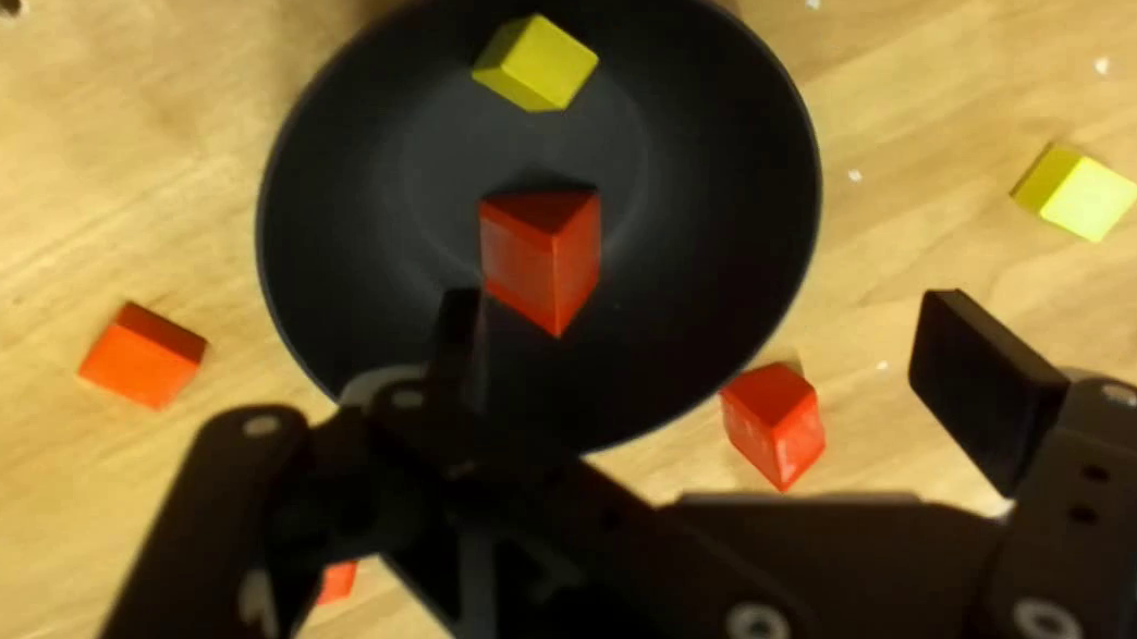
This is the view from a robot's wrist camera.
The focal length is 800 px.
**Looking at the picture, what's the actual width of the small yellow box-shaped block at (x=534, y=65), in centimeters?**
Approx. 3.1cm.

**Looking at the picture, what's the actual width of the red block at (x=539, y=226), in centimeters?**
Approx. 4.4cm.

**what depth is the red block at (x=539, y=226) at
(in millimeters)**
Approx. 272mm.

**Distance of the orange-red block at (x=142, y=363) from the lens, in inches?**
Approx. 11.5in.

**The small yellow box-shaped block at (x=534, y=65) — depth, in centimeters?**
Approx. 24.9cm.

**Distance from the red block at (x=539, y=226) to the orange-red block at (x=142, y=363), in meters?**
Approx. 0.156m.

